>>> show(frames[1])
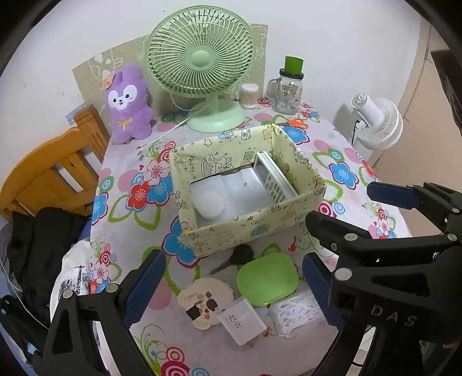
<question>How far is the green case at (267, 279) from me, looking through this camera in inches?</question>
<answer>9.8</answer>
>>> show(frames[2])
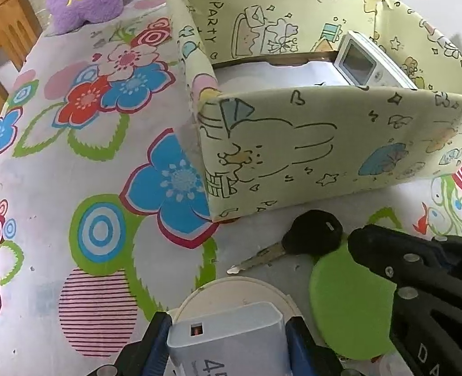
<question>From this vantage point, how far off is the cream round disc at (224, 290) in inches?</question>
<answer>5.8</answer>
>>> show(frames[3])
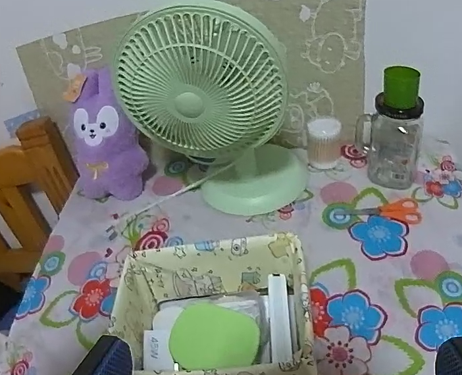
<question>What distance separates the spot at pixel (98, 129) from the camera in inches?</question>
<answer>25.7</answer>
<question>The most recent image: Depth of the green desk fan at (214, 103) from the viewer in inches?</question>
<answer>18.1</answer>
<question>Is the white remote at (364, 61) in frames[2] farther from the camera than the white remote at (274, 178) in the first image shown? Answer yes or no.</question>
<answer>No</answer>
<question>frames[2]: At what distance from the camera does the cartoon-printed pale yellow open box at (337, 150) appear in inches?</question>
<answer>4.9</answer>
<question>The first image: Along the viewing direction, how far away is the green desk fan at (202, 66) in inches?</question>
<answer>10.2</answer>
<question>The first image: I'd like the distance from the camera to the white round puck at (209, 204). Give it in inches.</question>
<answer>11.7</answer>
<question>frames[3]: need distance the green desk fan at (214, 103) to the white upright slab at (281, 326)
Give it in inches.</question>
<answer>10.2</answer>
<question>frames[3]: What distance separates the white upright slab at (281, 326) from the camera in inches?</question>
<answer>15.8</answer>
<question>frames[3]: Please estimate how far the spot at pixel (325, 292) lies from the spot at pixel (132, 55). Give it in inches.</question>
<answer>14.7</answer>
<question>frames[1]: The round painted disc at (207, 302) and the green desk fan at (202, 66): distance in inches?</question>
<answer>15.9</answer>
